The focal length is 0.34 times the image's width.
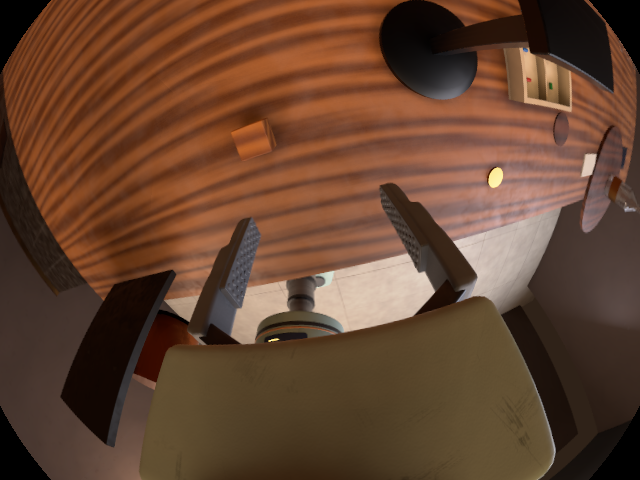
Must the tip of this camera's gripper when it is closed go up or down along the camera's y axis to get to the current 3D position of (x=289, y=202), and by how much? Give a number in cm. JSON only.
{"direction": "up", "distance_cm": 5.2}

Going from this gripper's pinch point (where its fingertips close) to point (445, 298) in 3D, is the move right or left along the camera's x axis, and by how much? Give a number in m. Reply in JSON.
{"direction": "right", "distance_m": 0.041}

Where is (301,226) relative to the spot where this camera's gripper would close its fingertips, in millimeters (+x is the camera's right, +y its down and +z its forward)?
(-35, -9, 297)

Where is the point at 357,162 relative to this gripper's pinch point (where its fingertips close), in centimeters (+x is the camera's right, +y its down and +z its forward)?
(6.7, -11.6, 22.4)

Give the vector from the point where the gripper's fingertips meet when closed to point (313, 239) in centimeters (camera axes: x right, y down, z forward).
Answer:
(-1.2, 1.7, 31.8)

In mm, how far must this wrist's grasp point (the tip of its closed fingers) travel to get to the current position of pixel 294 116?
251

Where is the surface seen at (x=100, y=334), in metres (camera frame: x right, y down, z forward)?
(-0.561, 0.241, 0.311)

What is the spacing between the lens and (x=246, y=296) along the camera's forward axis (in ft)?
6.422

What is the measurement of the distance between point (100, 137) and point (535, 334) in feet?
16.304

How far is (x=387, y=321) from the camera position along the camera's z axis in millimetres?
2350

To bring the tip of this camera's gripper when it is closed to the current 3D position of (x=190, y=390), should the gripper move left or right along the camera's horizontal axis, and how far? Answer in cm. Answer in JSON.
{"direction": "left", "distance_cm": 2.7}

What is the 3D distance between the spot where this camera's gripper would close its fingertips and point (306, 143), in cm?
24.6

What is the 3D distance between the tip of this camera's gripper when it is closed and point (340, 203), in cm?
27.8

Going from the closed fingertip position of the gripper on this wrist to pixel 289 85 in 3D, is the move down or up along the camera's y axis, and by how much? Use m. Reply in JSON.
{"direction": "up", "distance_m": 0.220}

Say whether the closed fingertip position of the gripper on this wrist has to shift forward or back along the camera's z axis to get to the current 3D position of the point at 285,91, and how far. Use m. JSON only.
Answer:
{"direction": "forward", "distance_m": 0.146}

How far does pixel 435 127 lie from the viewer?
31.6cm

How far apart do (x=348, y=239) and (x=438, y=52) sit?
39.5 cm

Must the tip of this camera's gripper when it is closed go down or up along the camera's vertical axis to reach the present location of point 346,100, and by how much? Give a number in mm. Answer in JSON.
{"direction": "up", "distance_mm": 202}

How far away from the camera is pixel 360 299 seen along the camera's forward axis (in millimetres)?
2050

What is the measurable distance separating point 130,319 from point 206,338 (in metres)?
0.495
